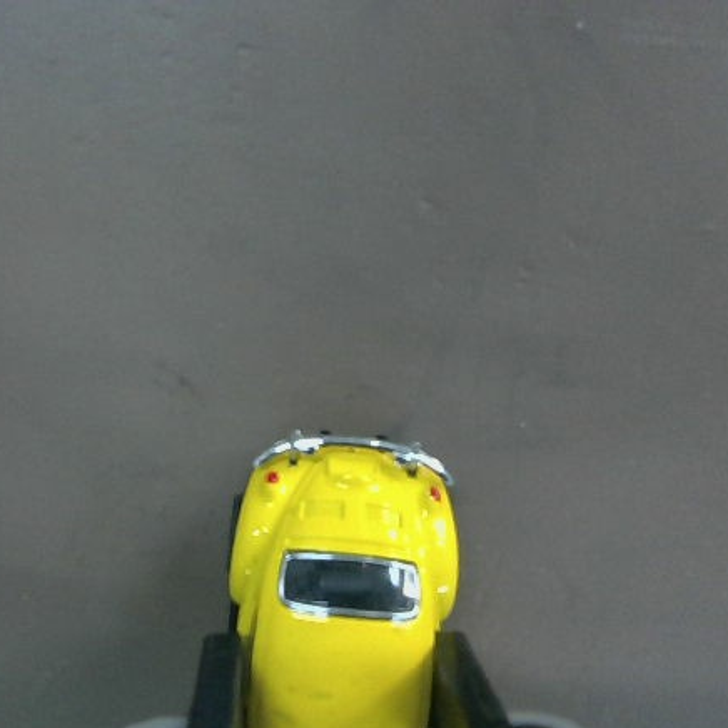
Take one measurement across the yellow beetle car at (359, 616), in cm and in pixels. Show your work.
True size ≈ 4.0 cm
Opposite edges: (237, 616), (444, 616)
Size in pixels = 444 - 237 = 207 px
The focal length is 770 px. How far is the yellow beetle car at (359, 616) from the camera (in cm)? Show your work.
Depth = focal length × true size / size in pixels = 770 × 4.0 / 207 = 14.9 cm
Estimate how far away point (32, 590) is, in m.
0.182
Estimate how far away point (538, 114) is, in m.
0.158
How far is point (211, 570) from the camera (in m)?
0.179
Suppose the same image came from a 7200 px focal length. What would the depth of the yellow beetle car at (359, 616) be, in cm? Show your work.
Depth = focal length × true size / size in pixels = 7200 × 4.0 / 207 = 139.1 cm
